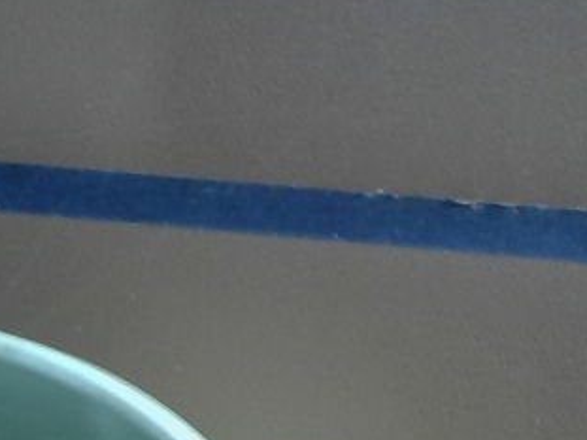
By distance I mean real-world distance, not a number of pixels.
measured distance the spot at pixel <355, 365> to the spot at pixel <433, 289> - 21 mm
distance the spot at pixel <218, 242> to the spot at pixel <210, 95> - 29 mm
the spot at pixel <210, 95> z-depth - 174 mm
